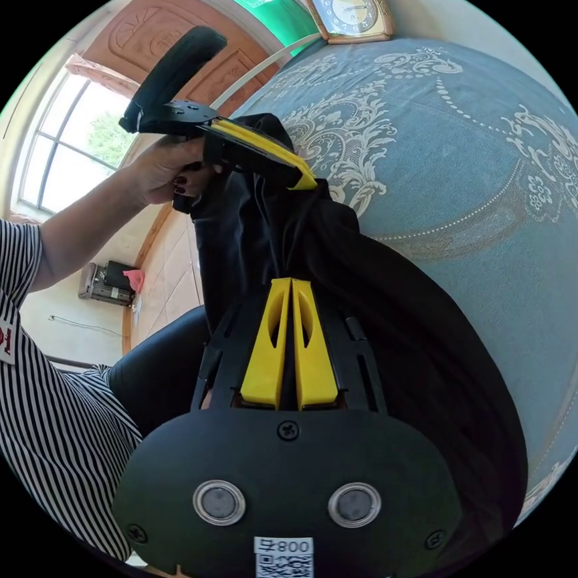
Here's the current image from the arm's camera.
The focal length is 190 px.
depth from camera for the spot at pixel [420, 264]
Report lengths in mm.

Approximately 124 millimeters

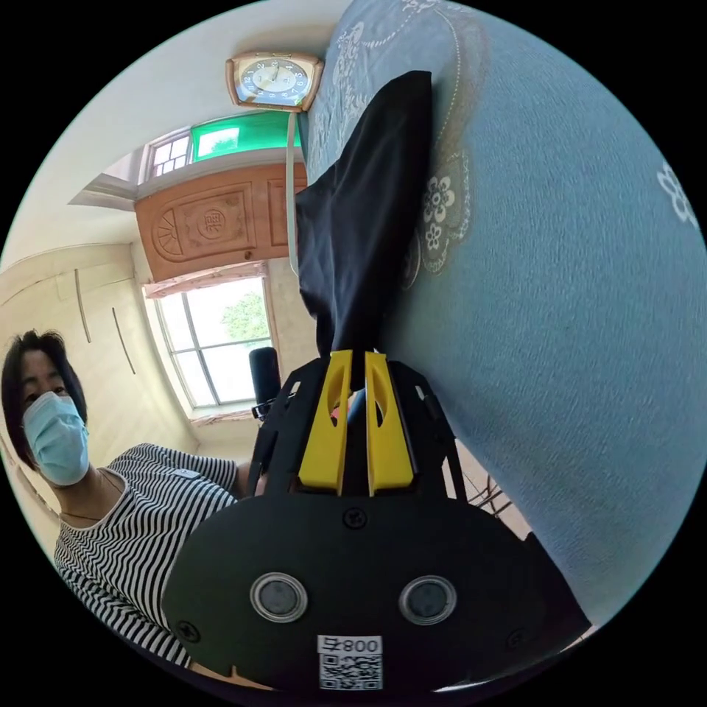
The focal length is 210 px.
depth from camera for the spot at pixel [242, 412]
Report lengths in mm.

Approximately 3057 millimeters

